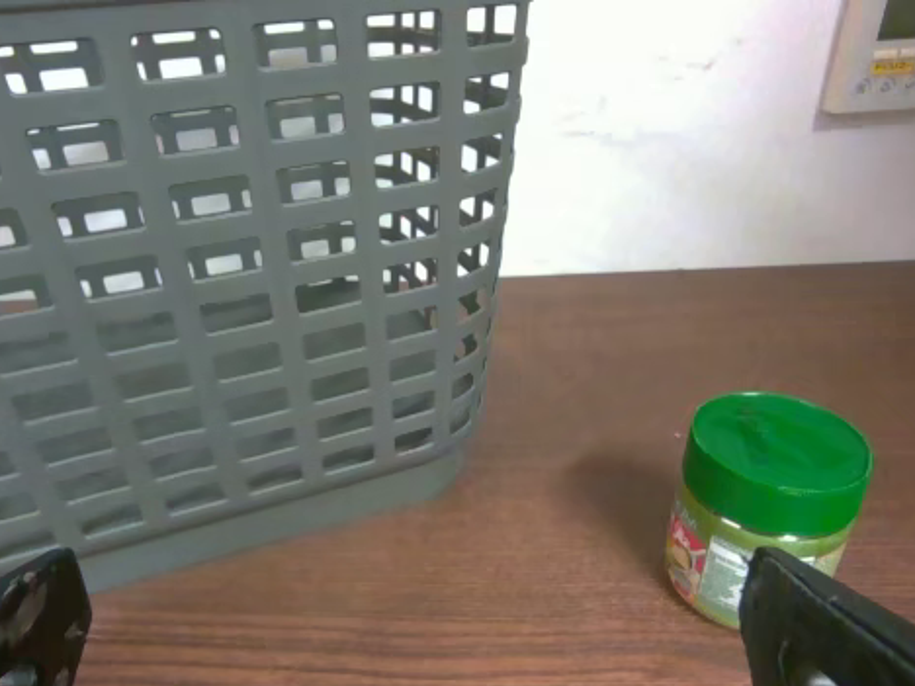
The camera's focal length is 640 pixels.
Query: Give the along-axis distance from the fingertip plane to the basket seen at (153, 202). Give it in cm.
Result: Around 13.7 cm forward.
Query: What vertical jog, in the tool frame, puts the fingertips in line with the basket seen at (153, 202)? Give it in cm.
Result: It's 2.9 cm up in the gripper's frame.
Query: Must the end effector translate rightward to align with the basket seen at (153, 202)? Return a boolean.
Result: false
